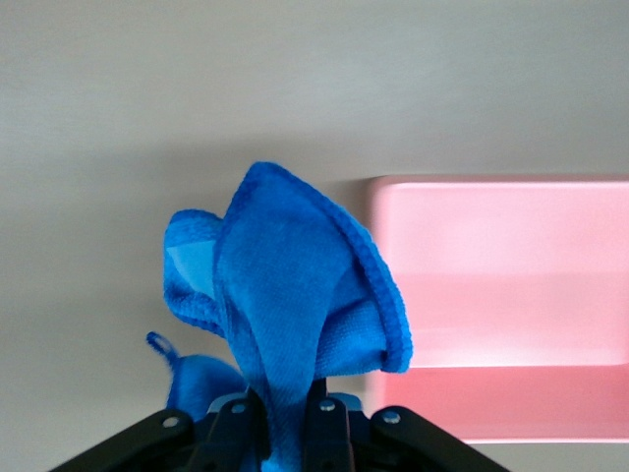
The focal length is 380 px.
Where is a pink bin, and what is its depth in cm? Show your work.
Location: (509, 269)
Opposite edges: (497, 442), (500, 181)
Apparent size = √((500 - 497)² + (442 - 181)²) = 261 px
Physical size ≈ 24.1 cm
Distance = focal length × physical size / apparent size = 380 × 24.1 / 261 = 35.1 cm
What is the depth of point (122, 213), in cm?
37.4
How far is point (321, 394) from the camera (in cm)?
12.6
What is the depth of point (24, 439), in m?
0.460
